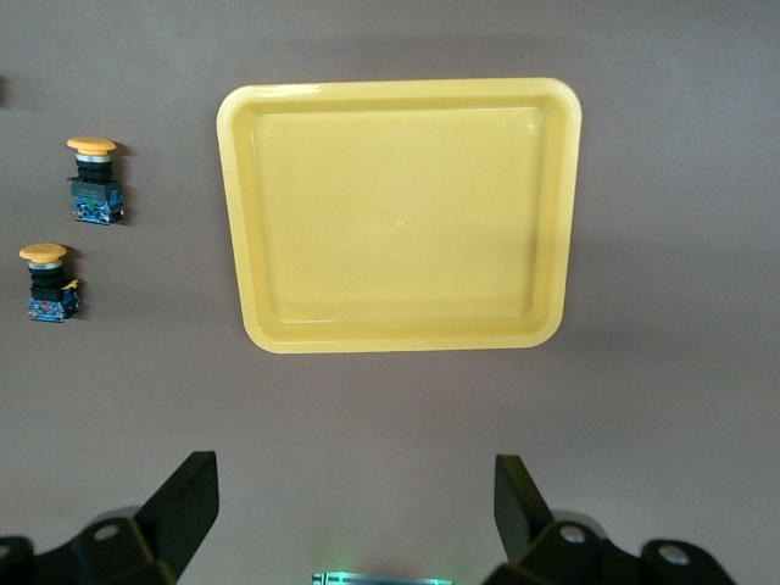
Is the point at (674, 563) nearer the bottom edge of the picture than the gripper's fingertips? yes
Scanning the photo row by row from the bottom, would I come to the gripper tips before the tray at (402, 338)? yes
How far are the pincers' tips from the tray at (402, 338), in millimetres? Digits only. 343
